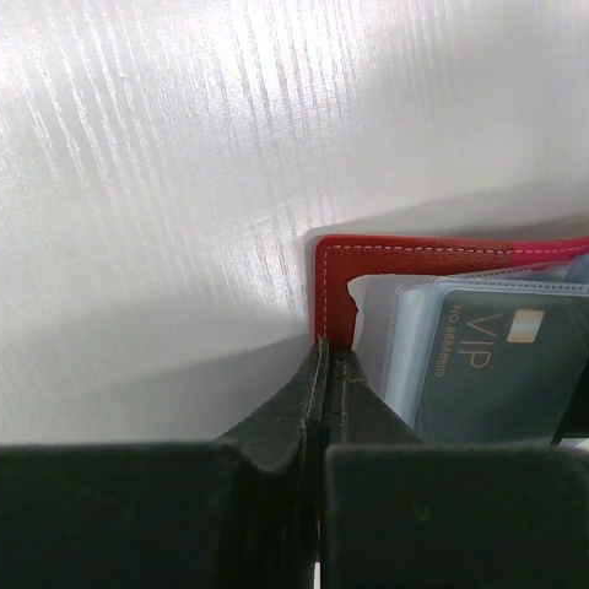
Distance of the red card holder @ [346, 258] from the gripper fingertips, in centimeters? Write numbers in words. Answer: three centimetres
